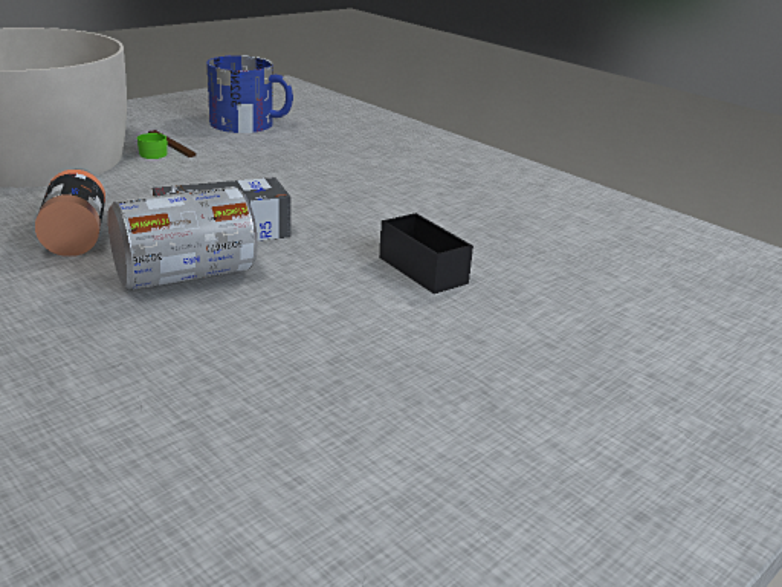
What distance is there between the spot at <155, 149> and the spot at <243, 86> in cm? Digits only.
15.6
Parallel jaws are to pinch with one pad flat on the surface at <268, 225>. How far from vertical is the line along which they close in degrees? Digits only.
90
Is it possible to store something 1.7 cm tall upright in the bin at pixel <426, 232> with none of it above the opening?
yes
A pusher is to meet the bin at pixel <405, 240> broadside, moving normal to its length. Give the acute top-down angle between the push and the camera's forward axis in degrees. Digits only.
54
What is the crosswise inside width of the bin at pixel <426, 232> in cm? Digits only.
3.5
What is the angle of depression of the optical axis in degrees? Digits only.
28
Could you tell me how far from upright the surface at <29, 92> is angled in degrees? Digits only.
1
